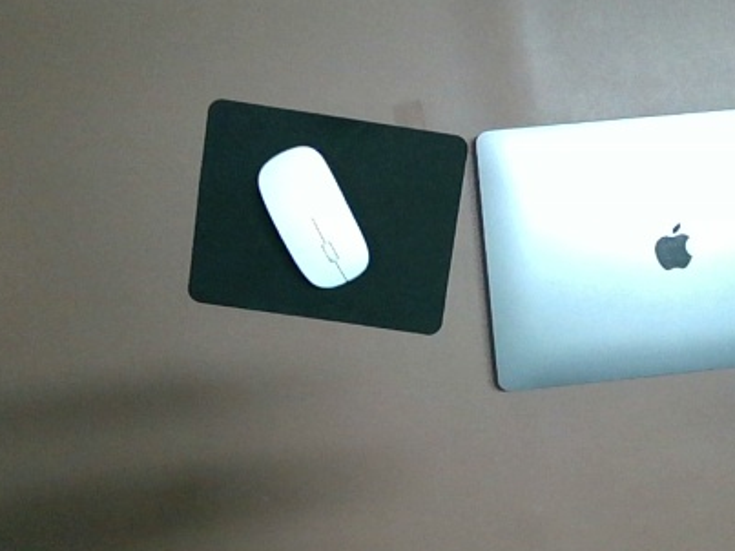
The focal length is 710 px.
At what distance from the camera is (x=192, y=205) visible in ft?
1.929

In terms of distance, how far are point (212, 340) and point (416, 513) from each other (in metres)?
0.223

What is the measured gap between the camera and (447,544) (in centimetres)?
58.8

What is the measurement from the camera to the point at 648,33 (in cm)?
55.0

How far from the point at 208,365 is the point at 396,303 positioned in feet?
0.530

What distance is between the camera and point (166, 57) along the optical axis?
0.583 metres

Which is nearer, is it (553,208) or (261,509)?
(553,208)

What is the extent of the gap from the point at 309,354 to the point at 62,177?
0.780 ft

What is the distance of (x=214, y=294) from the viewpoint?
59.1cm

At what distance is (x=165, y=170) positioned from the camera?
1.929 feet

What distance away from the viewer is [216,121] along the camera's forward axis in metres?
0.582

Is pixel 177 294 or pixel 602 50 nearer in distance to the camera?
pixel 602 50

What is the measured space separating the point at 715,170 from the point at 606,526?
1.027 feet

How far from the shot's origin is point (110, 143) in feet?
1.936

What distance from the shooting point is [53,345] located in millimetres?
604

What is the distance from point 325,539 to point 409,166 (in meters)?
0.319

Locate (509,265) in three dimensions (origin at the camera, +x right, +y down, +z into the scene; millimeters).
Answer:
(116, -8, 565)

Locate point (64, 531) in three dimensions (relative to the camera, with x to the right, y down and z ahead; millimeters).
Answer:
(-251, 215, 613)

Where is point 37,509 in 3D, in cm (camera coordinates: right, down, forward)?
(-27.2, 19.6, 61.4)

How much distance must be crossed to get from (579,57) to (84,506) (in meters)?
0.547

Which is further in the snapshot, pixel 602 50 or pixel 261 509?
pixel 261 509
